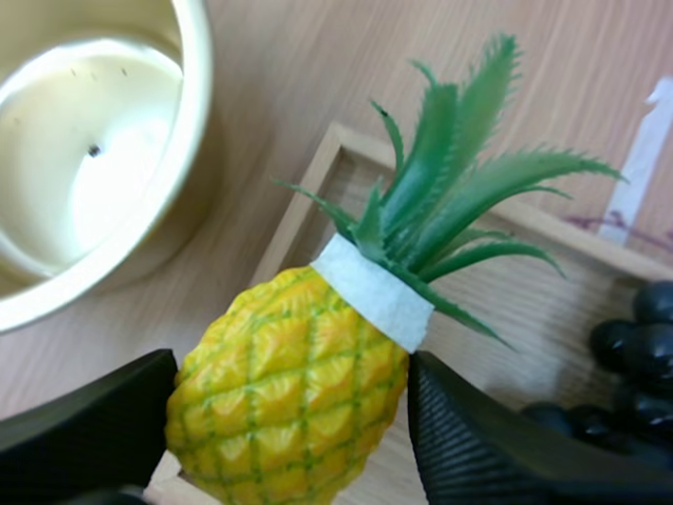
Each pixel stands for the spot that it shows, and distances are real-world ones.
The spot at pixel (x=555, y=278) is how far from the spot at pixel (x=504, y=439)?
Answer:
The Euclidean distance from the spot at pixel (x=504, y=439) to the spot at pixel (x=555, y=278) measures 0.125 m.
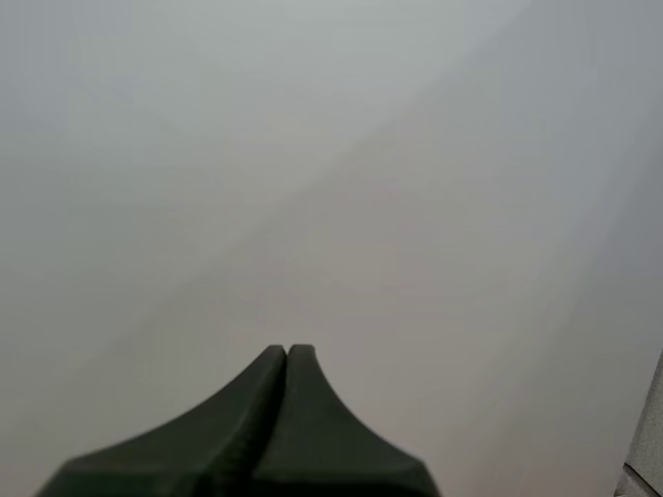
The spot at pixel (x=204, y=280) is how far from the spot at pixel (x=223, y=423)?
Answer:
The Euclidean distance from the spot at pixel (x=223, y=423) to the spot at pixel (x=204, y=280) measures 0.227 m.
